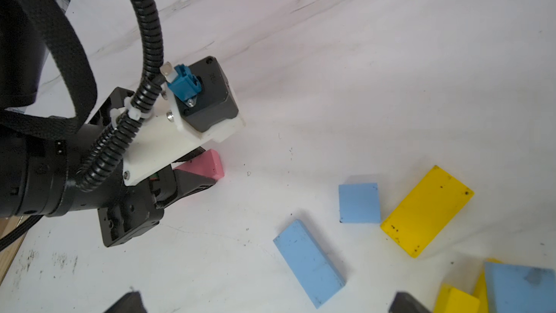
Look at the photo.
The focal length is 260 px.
Where along the depth axis is the light blue brick at (309, 262), counting from the camera, in cm? Leave out the unit.
Answer:
20.9
Where along the depth axis is the yellow brick at (425, 210), counting from the camera, in cm? Leave out the unit.
Answer:
18.7
The yellow brick at (425, 210) sideways from the fingers: how far, in cm? Leave out the unit. Use signs: + is right.
Answer:
11.7
